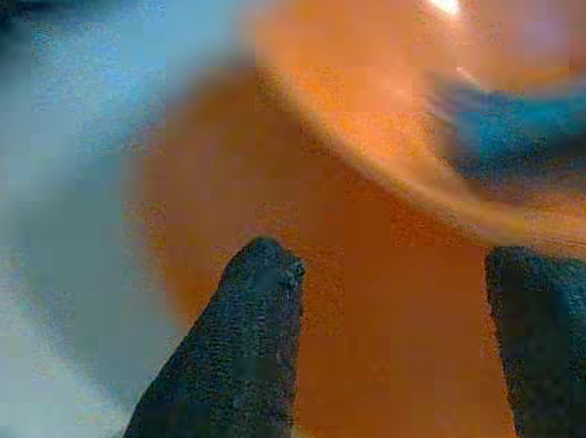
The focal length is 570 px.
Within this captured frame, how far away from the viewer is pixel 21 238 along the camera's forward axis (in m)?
0.186

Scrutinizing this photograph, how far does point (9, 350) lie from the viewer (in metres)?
0.159

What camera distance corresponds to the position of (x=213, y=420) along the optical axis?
62 mm

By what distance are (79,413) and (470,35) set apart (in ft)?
0.573

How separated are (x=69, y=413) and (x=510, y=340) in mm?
111

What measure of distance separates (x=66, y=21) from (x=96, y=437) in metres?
0.201

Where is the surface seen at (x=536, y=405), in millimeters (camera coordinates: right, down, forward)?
(34, 26, 75)

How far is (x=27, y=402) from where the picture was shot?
149 millimetres

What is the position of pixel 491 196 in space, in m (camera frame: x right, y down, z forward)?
(0.060, -0.007, 0.167)

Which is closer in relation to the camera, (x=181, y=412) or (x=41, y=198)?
(x=181, y=412)

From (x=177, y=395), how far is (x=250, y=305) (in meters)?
0.016

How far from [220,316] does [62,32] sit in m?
0.232

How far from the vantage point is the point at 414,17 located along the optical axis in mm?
197

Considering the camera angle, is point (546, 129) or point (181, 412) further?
point (546, 129)

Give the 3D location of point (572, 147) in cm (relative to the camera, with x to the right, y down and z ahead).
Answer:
(8.6, -2.2, 16.7)

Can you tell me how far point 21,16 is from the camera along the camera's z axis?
0.901ft

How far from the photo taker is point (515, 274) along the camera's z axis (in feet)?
0.281

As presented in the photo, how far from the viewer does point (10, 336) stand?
162 millimetres

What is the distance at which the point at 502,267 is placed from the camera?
9.1 cm

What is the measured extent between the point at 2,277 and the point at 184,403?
0.442 ft
